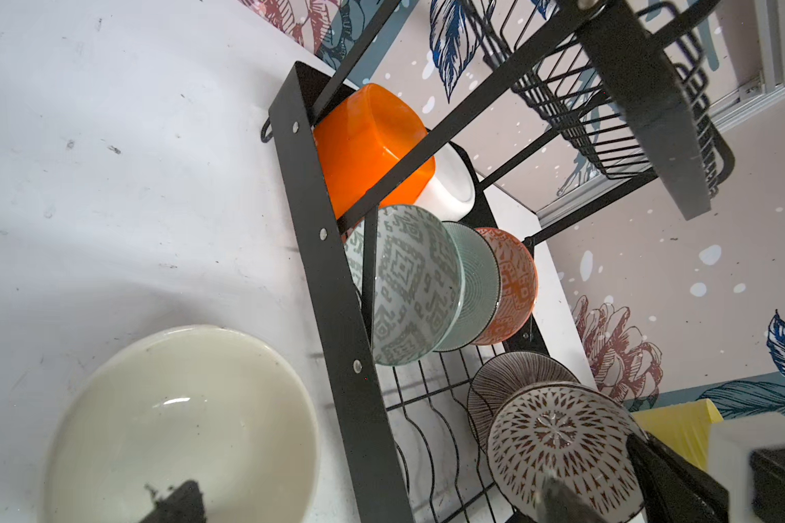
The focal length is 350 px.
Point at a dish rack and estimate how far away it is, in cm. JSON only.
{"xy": [615, 66], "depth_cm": 13.5}
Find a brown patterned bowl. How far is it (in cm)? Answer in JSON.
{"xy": [561, 429], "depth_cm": 30.2}
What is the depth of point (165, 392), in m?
0.196
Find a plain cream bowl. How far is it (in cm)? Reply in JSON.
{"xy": [195, 405], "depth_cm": 21.1}
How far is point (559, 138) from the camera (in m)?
0.684
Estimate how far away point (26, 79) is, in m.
0.221
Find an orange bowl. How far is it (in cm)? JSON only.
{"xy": [373, 128], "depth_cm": 27.6}
